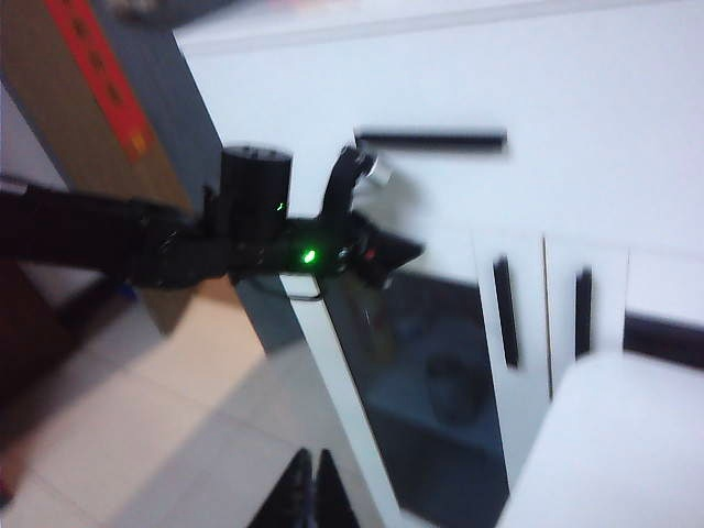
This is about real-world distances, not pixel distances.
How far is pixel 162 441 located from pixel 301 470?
1.691 m

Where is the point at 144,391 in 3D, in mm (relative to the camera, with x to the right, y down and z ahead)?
(-758, 455, 1782)

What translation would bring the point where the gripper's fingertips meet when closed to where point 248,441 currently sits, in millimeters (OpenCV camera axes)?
(-322, 499, 1408)

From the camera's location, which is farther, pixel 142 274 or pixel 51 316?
pixel 51 316

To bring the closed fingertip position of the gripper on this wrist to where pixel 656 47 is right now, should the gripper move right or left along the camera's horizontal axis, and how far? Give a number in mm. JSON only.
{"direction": "right", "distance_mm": 197}

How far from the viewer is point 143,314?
2.176 m

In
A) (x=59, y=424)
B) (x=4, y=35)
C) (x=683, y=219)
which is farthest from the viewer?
(x=59, y=424)

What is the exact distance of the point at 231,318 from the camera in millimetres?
2017

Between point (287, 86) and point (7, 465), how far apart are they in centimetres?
177.5

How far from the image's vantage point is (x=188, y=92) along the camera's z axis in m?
1.179

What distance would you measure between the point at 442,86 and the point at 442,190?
104mm

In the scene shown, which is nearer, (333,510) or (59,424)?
(333,510)

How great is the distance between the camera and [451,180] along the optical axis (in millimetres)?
474

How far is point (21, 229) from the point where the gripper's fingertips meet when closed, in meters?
0.342

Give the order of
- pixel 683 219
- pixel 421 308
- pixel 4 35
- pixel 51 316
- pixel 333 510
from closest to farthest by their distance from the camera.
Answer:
1. pixel 333 510
2. pixel 683 219
3. pixel 421 308
4. pixel 4 35
5. pixel 51 316

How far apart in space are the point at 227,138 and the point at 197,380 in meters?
1.335

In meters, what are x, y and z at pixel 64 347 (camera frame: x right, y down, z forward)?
(-1.220, 0.350, 2.087)

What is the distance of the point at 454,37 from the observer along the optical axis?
38.8 cm

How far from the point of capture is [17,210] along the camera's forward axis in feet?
1.123

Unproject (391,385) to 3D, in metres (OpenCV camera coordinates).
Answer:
(0.052, 0.195, 0.793)

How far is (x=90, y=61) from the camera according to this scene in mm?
1656

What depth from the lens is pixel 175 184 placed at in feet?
6.575

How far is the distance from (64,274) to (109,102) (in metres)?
0.812

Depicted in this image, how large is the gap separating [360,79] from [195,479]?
133.6 centimetres

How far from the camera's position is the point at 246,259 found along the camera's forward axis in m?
0.432

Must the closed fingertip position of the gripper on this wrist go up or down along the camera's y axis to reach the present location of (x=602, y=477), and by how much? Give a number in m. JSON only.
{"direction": "down", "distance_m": 0.129}
